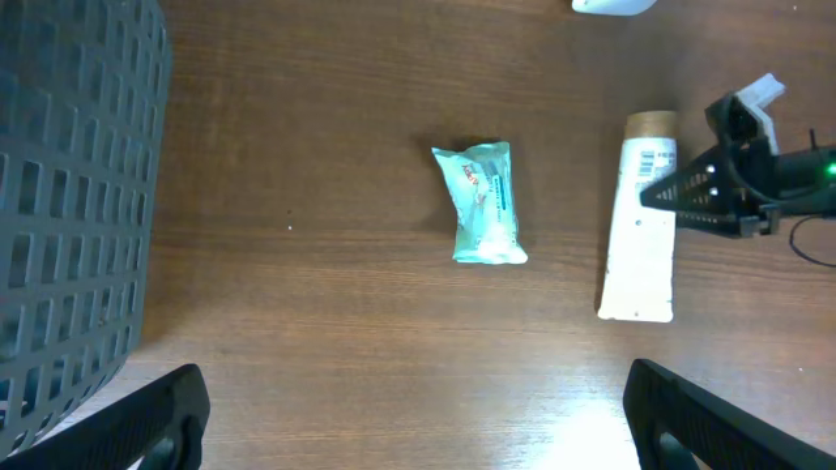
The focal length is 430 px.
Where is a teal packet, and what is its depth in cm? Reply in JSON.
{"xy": [477, 169], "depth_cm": 39.9}
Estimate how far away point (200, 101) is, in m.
0.41
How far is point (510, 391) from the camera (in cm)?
43.7
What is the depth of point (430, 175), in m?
0.44
